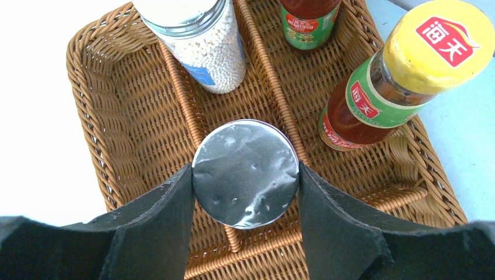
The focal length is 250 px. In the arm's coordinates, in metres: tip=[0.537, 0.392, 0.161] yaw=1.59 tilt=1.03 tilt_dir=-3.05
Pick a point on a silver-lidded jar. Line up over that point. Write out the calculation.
Silver-lidded jar: pixel (244, 163)
Where the gripper would land: (246, 168)
Error right in the picture ≈ 0.002 m
Error up in the picture ≈ 0.003 m
Picture right, in the arm's axes = (cos(yaw), sin(yaw)) = (cos(1.59), sin(1.59)) = (-0.019, 1.000)
Picture up, in the arm's axes = (-sin(yaw), cos(yaw)) = (-1.000, -0.019)
Move = error right × picture right + error up × picture up = 0.002 × (-0.019, 1.000) + 0.003 × (-1.000, -0.019) = (-0.003, 0.002) m
New position = tip + move = (0.537, 0.392) + (-0.003, 0.002) = (0.534, 0.394) m
Distance to move = √((-0.003)² + 0.002²) = 0.004 m
Lined up before moving (within 0.02 m)? 0.004 < 0.02, so yes
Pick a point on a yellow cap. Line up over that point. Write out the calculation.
Yellow cap: pixel (439, 49)
Where the gripper would land: (246, 168)
Error right in the picture ≈ 0.076 m
Error up in the picture ≈ 0.041 m
Picture right, in the arm's axes = (cos(yaw), sin(yaw)) = (cos(1.59), sin(1.59)) = (-0.019, 1.000)
Picture up, in the arm's axes = (-sin(yaw), cos(yaw)) = (-1.000, -0.019)
Move = error right × picture right + error up × picture up = 0.076 × (-0.019, 1.000) + 0.041 × (-1.000, -0.019) = (-0.042, 0.075) m
New position = tip + move = (0.537, 0.392) + (-0.042, 0.075) = (0.495, 0.467) m
Distance to move = √((-0.042)² + 0.075²) = 0.086 m
Lined up before moving (within 0.02 m)? 0.086 ≥ 0.02, so no
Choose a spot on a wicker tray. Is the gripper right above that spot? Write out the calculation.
Wicker tray: pixel (150, 114)
Where the gripper would land: (246, 168)
Error right in the picture ≈ -0.132 m
Error up in the picture ≈ 0.068 m
Picture right, in the arm's axes = (cos(yaw), sin(yaw)) = (cos(1.59), sin(1.59)) = (-0.019, 1.000)
Picture up, in the arm's axes = (-sin(yaw), cos(yaw)) = (-1.000, -0.019)
Move = error right × picture right + error up × picture up = -0.132 × (-0.019, 1.000) + 0.068 × (-1.000, -0.019) = (-0.065, -0.133) m
New position = tip + move = (0.537, 0.392) + (-0.065, -0.133) = (0.472, 0.259) m
Distance to move = √((-0.065)² + (-0.133)²) = 0.148 m
Lined up (within 0.02 m)? 0.148 ≥ 0.02, so no
